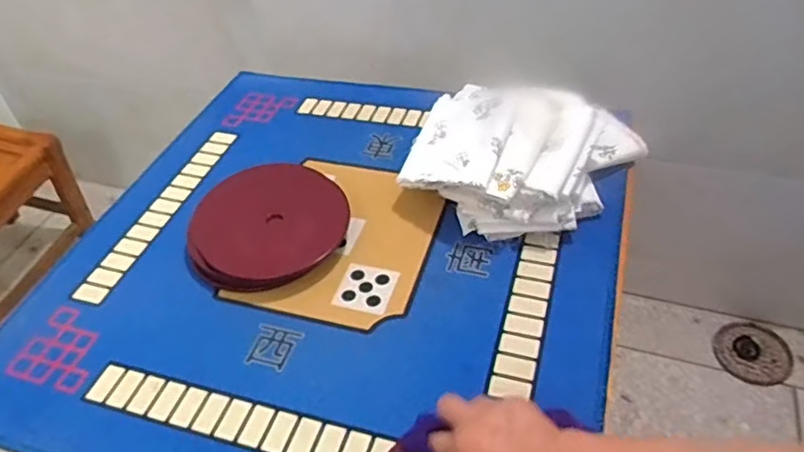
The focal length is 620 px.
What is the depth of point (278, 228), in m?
0.753
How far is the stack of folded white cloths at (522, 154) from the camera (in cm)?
78.8
